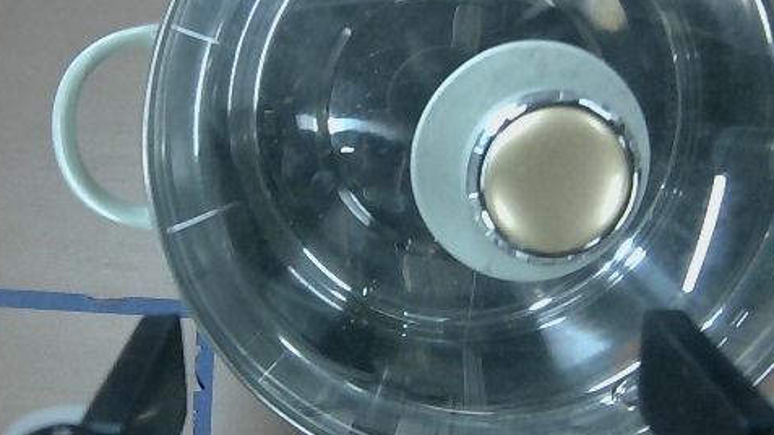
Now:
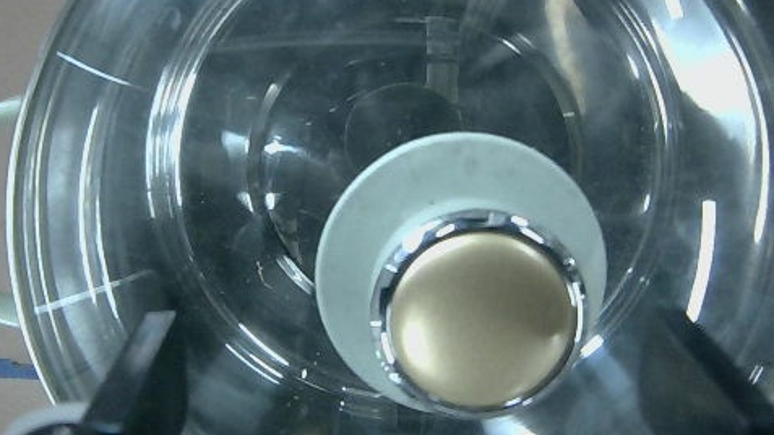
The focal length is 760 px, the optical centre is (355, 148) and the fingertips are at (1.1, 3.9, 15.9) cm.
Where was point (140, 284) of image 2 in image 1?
[236, 208]
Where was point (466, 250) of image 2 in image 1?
[543, 123]
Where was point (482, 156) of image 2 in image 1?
[551, 59]
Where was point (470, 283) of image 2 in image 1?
[547, 150]
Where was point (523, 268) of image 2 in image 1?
[589, 136]
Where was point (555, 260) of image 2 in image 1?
[614, 131]
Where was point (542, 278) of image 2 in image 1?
[605, 144]
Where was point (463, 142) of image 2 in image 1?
[535, 48]
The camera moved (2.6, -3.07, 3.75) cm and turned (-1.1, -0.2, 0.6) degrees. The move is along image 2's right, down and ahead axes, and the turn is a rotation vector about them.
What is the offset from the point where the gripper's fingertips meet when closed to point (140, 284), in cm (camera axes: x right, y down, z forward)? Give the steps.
Match in image 1: (236, 208)
Lens distortion: small
Without the rotation = (236, 208) rotated by (1.1, 0.2, -0.6) degrees = (239, 195)
Shift in x = 239 - 140 = 99 px
Pixels from centre = 239 - 355 = -116 px
Depth = (focal length × move right - pixels from centre × move ahead) / shift = (760 × 2.6 - (-116) × 3.75) / 99 = (1976 - (-435)) / 99 = 2411 / 99 = 24.4 cm
Right of the camera = (x - centre x) × depth / focal length = (140 - 355) × 24.4 / 760 = -6.9 cm
Down from the camera = (y - centre y) × depth / focal length = (284 - 148) × 24.4 / 760 = 4.4 cm
From the fingertips = (right, down, depth) - fingertips = (-6.9, 4.4, 24.4) - (1.1, 3.9, 15.9) = (-8.0, 0.5, 8.5) cm
If I closed now, would that point be between the fingertips? no
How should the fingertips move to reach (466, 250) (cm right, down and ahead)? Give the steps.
Match in image 1: (543, 123)
Lens distortion: small
Without the rotation = (543, 123) rotated by (1.1, 0.2, -0.6) degrees = (546, 106)
Shift in y = 106 - 250 = -144 px
Pixels from centre = 106 - 148 = -42 px
Depth = (focal length × move down - pixels from centre × move ahead) / shift = (760 × (-3.07) - (-42) × 3.75) / (-144) = (-2333.2 - (-157.5)) / (-144) = -2175.7 / (-144) = 15.1 cm
Right of the camera = (x - centre x) × depth / focal length = (466 - 355) × 15.1 / 760 = 2.2 cm
Down from the camera = (y - centre y) × depth / focal length = (250 - 148) × 15.1 / 760 = 2.0 cm
From the fingertips = (right, down, depth) - fingertips = (2.2, 2.0, 15.1) - (1.1, 3.9, 15.9) = (1.1, -1.9, -0.8) cm
If I closed now, would that point be between the fingertips? no
